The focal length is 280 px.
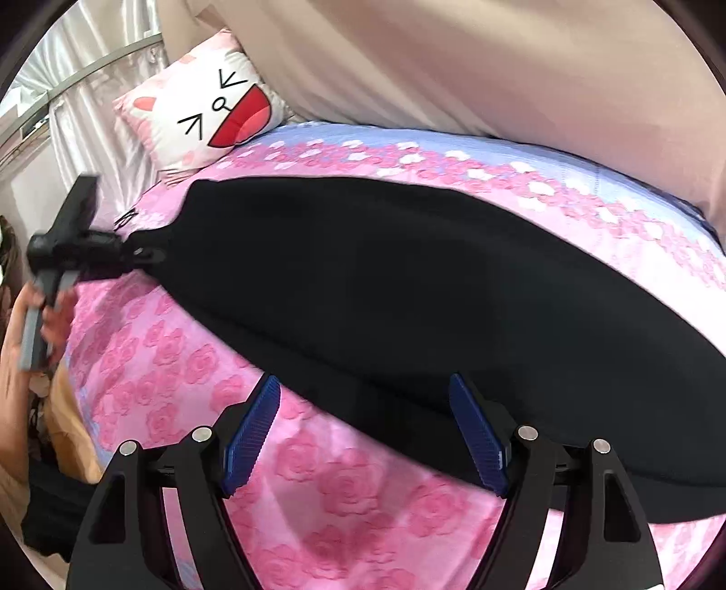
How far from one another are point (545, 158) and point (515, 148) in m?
0.054

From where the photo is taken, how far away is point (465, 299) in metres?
0.182

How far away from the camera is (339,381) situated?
0.163 metres

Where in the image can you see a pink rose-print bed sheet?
(318, 477)

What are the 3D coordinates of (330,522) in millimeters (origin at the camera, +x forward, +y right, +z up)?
(115, -18, -115)

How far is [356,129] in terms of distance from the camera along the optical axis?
1.641 ft

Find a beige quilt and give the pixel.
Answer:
(499, 68)

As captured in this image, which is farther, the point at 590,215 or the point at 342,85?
the point at 342,85

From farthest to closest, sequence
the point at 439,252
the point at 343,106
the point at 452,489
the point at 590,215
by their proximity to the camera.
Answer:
1. the point at 343,106
2. the point at 590,215
3. the point at 439,252
4. the point at 452,489

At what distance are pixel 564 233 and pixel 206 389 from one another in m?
0.359

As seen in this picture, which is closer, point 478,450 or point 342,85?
point 478,450

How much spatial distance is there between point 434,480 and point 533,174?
0.401 meters

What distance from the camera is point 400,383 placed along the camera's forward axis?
15.5 centimetres

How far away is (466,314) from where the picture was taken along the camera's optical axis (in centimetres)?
17.6

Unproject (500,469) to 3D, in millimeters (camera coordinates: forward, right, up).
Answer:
(61, 38, -45)

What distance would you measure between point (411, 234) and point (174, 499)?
26.4cm

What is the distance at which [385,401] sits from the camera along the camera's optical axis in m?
0.152

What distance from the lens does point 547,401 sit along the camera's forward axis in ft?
0.438

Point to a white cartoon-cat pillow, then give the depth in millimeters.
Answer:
[213,105], 441 millimeters

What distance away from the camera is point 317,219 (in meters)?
0.243
